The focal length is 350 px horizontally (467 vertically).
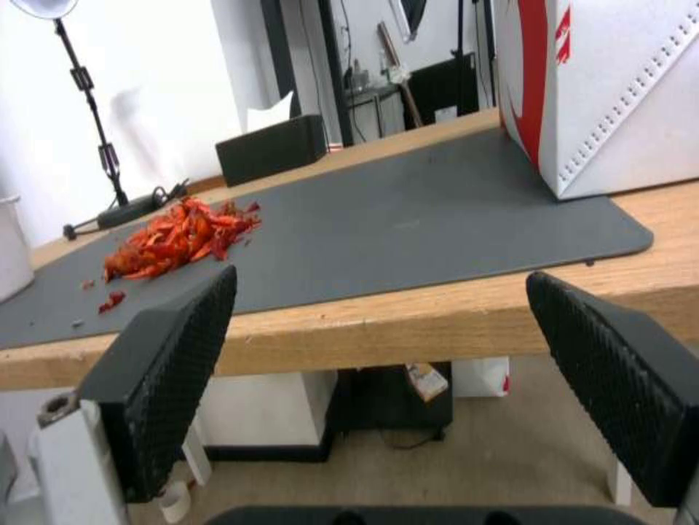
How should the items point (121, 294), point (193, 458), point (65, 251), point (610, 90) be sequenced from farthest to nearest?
point (193, 458) → point (65, 251) → point (121, 294) → point (610, 90)

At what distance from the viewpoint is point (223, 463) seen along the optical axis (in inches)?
50.14

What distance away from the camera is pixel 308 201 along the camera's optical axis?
460 millimetres

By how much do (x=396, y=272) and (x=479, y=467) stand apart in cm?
94.6

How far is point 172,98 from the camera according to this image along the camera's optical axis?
90.5cm

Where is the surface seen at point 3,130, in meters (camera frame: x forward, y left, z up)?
(1.065, 1.058, 0.305)

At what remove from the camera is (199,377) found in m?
0.093

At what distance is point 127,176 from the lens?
3.315 feet

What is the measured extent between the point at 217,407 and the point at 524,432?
0.999 m

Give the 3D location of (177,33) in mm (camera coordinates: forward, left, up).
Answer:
(850, 424, 420)

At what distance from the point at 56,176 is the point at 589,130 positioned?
1.362 m

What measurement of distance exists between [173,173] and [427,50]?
210.7 centimetres

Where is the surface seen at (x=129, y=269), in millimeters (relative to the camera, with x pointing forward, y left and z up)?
(389, 247, -4)

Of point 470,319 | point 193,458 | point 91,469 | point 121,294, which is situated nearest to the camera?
point 91,469

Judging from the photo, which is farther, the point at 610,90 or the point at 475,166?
the point at 475,166

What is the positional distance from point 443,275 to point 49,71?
4.063 ft

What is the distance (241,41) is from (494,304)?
3.043 feet

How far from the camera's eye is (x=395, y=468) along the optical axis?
107.2cm

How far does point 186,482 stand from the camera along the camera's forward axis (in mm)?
1245

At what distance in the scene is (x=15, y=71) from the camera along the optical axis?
992 millimetres

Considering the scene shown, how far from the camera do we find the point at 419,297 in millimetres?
193

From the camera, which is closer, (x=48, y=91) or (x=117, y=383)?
(x=117, y=383)

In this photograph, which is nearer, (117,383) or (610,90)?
(117,383)
